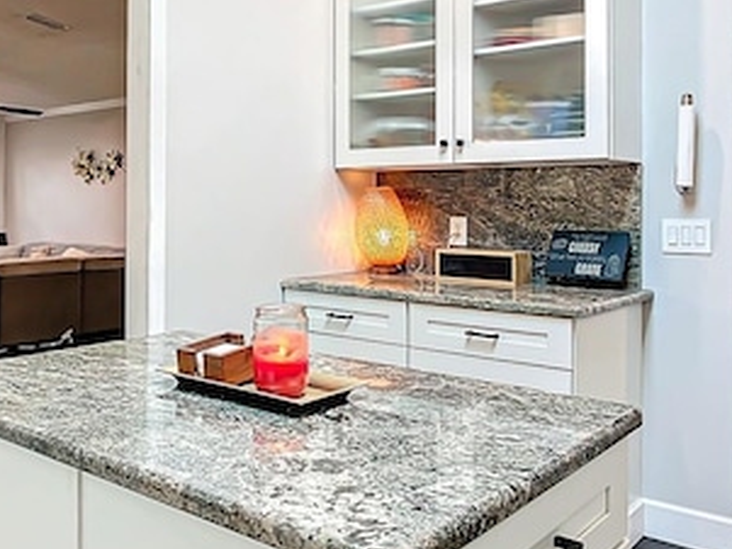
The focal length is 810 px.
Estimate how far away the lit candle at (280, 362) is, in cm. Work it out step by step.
Opposite edges: (280, 326), (280, 397)
Physical span ~ 11.9 cm
Span in pixels = 397 - 326 = 71 px
Distance = focal length * physical span / span in pixels = 810 * 11.9 / 71 = 135.8 cm
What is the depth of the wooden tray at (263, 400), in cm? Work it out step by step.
Opposite edges: (177, 388), (350, 396)
Physical span ~ 28.8 cm
Span in pixels = sqrt((350 - 177)**2 + (396 - 388)**2) = 173 px
Distance = focal length * physical span / span in pixels = 810 * 28.8 / 173 = 134.8 cm
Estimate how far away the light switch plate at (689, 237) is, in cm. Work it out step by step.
Opposite edges: (660, 236), (712, 236)
Physical span ~ 18.1 cm
Span in pixels = 712 - 660 = 52 px
Distance = focal length * physical span / span in pixels = 810 * 18.1 / 52 = 281.9 cm
